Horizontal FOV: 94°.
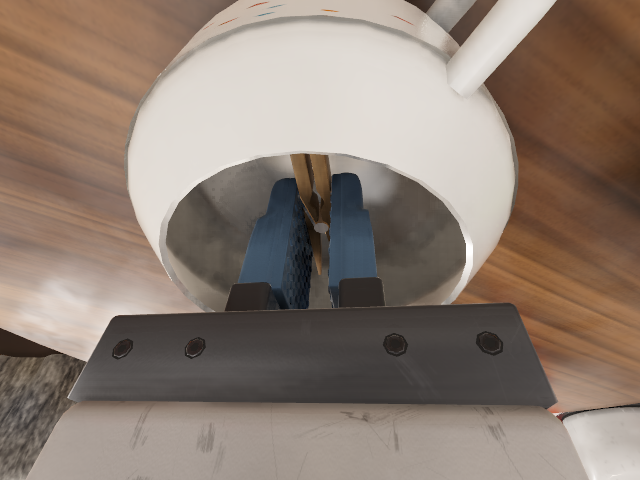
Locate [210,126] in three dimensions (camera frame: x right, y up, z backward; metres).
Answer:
(-0.026, 0.027, -0.071)

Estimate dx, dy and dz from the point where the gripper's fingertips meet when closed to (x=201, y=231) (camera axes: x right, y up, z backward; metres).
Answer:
(-0.062, -0.008, -0.025)

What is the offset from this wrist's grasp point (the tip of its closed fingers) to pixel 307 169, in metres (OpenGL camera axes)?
(-0.005, 0.012, 0.025)

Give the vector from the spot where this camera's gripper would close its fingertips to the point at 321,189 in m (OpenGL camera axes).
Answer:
(0.000, 0.006, 0.019)

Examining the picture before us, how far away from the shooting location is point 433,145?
0.071m

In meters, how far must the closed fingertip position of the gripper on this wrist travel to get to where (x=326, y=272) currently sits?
0.067

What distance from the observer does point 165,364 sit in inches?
2.55

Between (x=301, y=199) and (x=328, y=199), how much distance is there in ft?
0.034

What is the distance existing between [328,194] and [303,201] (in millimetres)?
10

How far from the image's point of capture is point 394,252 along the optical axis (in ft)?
0.585

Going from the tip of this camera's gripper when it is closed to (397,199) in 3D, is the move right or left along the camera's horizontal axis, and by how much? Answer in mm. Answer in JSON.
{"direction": "right", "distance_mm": 43}

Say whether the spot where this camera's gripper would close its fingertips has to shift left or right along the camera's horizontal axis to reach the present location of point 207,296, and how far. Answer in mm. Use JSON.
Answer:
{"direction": "left", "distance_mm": 50}

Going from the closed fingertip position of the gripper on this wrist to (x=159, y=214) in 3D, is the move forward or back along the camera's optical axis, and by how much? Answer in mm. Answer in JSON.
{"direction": "back", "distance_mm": 46}

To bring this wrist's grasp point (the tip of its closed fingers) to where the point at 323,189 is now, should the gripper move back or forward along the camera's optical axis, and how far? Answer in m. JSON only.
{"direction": "back", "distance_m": 0.019}

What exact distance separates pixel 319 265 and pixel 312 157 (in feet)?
0.194

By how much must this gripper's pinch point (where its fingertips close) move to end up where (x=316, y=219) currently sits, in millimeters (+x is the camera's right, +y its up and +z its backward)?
(-2, -4, 8)

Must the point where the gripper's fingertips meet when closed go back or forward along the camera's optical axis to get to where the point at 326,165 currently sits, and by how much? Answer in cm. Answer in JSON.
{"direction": "back", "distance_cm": 2.7}

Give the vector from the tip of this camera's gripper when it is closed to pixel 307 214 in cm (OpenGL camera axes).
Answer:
(-0.6, -0.2, 1.1)

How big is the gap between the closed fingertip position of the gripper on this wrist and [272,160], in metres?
0.058

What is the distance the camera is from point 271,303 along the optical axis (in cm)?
8.3
